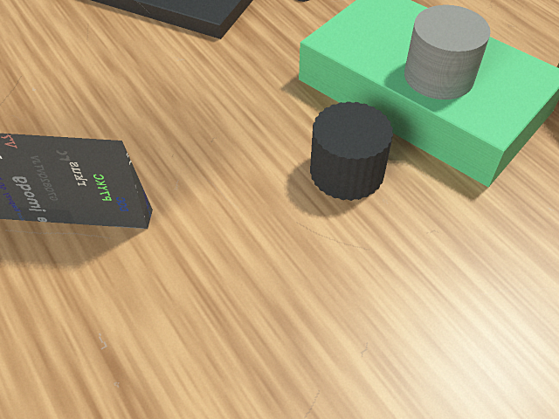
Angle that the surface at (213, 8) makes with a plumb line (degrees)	90
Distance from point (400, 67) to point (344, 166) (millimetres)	61
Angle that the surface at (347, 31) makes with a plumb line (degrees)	90
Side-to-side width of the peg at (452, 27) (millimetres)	30
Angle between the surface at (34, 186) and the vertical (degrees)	0
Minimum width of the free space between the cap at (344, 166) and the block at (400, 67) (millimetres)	16
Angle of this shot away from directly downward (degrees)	37
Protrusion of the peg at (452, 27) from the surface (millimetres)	25
